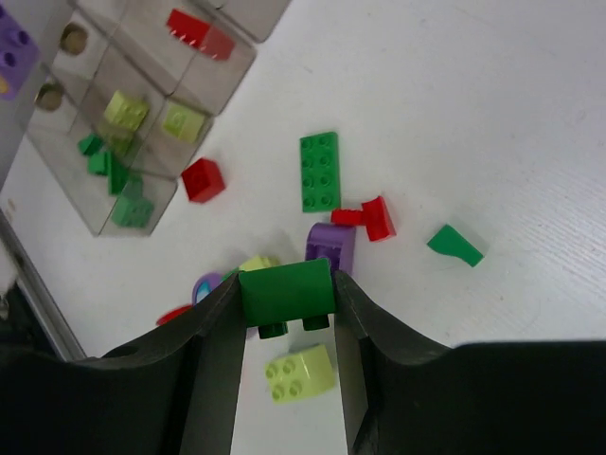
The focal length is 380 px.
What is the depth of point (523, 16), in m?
0.24
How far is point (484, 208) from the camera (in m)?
0.25
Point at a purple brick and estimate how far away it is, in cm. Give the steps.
Location: (331, 242)
Opposite edges: (307, 245), (353, 250)
Span in pixels = √((353 - 307)² + (250 - 245)²) = 46 px
Actual span ≈ 3.5 cm
Distance from the camera = focal length × actual span / span in pixels = 380 × 3.5 / 46 = 28.9 cm
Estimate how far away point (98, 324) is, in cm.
45.4
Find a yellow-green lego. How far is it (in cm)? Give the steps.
Location: (297, 376)
Opposite edges: (270, 386), (331, 365)
Span in pixels = √((331 - 270)² + (386 - 365)²) = 65 px
Actual span ≈ 4.8 cm
Distance from the camera = focal length × actual span / span in pixels = 380 × 4.8 / 65 = 28.1 cm
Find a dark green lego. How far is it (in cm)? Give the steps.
Location: (320, 185)
Opposite edges: (318, 134), (321, 211)
Span in pixels = √((321 - 318)² + (211 - 134)²) = 77 px
Actual span ≈ 6.2 cm
Distance from the camera = focal length × actual span / span in pixels = 380 × 6.2 / 77 = 30.6 cm
